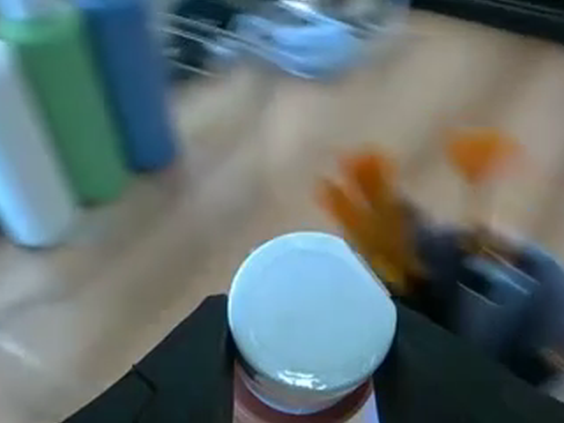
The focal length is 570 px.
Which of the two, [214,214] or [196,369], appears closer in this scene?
[196,369]

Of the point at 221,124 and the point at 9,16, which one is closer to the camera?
the point at 9,16

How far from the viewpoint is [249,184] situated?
0.430m

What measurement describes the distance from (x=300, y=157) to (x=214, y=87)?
0.125 meters

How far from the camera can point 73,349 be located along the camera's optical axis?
337 millimetres

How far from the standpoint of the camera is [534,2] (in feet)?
1.863

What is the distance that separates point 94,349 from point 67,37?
0.187 m

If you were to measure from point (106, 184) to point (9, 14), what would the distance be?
0.135 meters

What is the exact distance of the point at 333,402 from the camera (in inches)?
3.97

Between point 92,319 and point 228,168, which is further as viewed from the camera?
point 228,168

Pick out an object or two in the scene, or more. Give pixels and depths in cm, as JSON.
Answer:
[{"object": "white cap", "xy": [311, 312], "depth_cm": 9.1}]

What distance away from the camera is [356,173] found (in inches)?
7.30

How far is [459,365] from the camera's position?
78 millimetres

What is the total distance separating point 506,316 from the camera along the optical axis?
0.656 ft

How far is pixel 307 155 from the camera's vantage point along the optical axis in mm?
447

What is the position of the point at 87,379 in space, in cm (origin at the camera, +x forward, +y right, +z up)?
(32.3, -11.3, -9.8)

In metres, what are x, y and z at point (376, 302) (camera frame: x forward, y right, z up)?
(0.092, 0.015, -0.015)

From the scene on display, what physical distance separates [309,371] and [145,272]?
0.305 m
